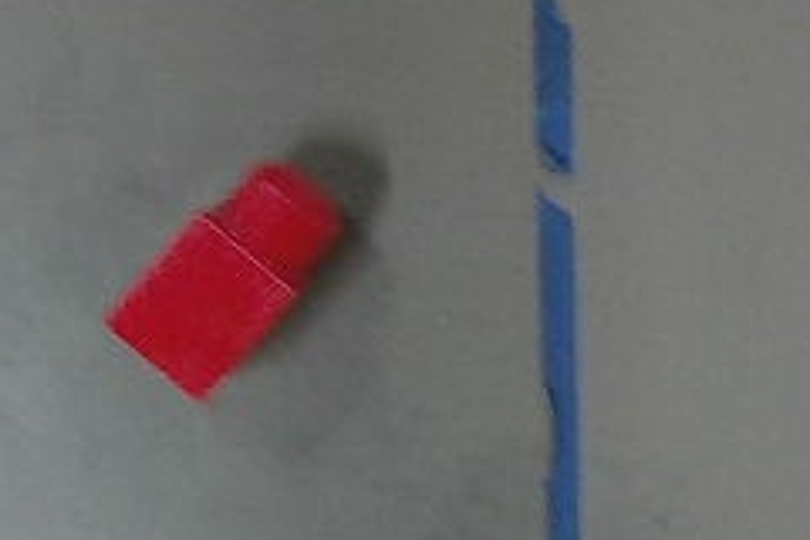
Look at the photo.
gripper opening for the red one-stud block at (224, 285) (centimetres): 3.1
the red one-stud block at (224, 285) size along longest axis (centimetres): 6.0
